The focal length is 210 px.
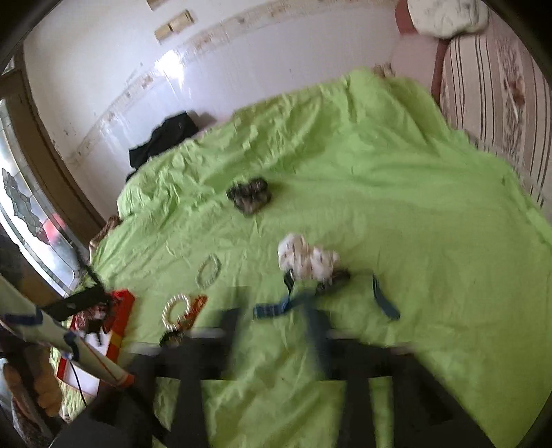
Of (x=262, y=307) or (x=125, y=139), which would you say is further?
(x=125, y=139)

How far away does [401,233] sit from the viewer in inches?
10.47

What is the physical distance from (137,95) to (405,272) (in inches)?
43.98

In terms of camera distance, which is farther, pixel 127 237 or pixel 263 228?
pixel 127 237

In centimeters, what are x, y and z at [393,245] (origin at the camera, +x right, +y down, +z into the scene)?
(16.6, 1.1, 25.9)

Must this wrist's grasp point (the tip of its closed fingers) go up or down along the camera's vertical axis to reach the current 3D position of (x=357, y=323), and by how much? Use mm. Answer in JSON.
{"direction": "down", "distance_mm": 61}

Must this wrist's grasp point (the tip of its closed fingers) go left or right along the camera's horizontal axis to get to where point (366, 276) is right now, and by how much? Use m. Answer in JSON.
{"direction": "right", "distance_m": 0.119}

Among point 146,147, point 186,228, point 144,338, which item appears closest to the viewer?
point 144,338

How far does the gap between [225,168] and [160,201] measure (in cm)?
25.6

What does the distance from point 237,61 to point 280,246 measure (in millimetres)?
740

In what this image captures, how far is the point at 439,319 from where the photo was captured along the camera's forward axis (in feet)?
0.538

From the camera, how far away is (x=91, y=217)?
1.003m

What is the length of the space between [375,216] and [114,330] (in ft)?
1.735

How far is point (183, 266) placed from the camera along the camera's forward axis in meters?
0.415

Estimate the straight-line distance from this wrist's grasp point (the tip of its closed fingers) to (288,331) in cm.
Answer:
13.6

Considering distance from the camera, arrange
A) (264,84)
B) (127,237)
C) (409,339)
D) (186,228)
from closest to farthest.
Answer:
(409,339), (186,228), (127,237), (264,84)

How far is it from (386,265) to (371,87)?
0.401 meters

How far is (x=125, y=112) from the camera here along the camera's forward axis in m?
0.698

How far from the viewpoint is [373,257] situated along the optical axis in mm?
262

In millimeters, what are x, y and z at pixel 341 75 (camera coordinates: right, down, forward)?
(252, -596, 583)

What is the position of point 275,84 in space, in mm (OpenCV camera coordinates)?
(12, -569, 636)

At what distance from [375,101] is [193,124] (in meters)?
0.633

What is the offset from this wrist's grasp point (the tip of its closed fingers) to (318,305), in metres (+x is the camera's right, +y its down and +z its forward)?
(0.057, 0.049, 0.121)

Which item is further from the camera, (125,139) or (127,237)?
(125,139)

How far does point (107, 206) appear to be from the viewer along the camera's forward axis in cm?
110.5

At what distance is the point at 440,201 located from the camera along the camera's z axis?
256mm

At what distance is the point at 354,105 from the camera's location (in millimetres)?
391
